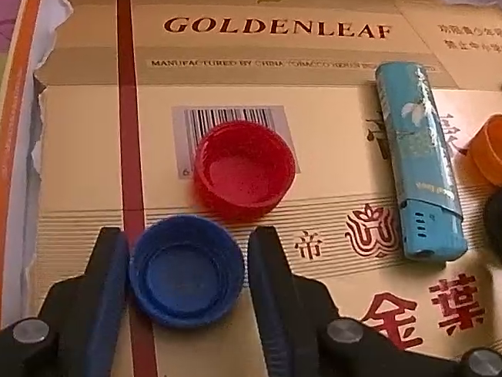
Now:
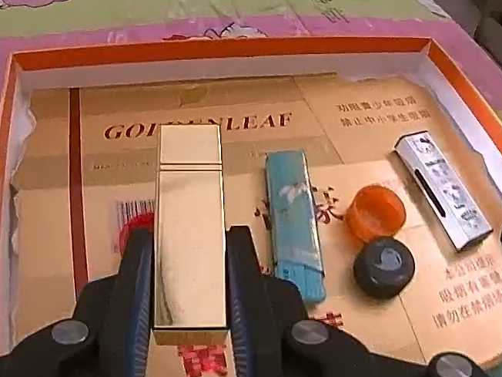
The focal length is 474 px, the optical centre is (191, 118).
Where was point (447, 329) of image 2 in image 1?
out of view
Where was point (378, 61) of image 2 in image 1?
out of view
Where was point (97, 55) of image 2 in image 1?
out of view
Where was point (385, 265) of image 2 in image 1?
out of view
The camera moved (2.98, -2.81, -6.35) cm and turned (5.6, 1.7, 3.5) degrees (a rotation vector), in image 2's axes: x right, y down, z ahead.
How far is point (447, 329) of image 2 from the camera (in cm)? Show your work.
Match in image 1: out of view, so can't triangulate
Estimated depth ~ 19.2 cm
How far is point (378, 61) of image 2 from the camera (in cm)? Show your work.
Match in image 1: out of view, so can't triangulate
Estimated depth ~ 32.9 cm
